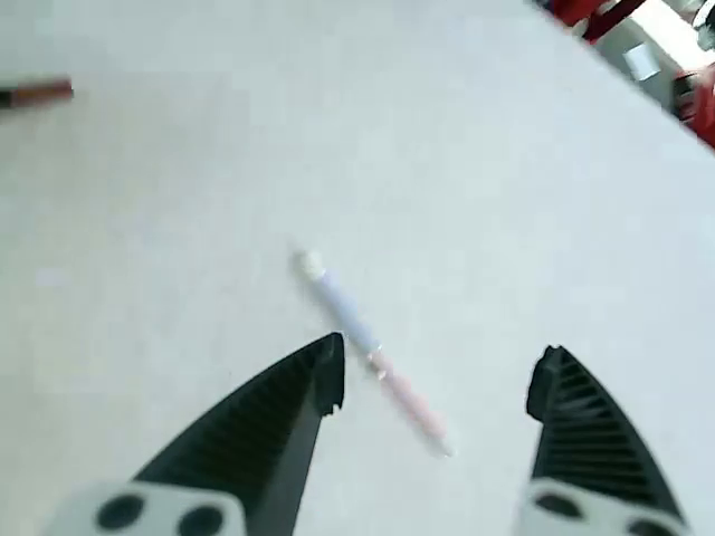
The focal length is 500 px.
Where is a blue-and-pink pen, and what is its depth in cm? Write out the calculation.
Pixel: (355, 329)
Endpoints: (301, 254), (449, 454)
Size in the image = √((449 − 301)² + (454 − 254)²) = 249 px
Physical size ≈ 15.2 cm
Distance = focal length × physical size / size in the image = 500 × 15.2 / 249 = 30.5 cm
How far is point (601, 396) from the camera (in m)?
0.110
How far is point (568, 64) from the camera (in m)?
0.392
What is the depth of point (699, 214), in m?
0.444
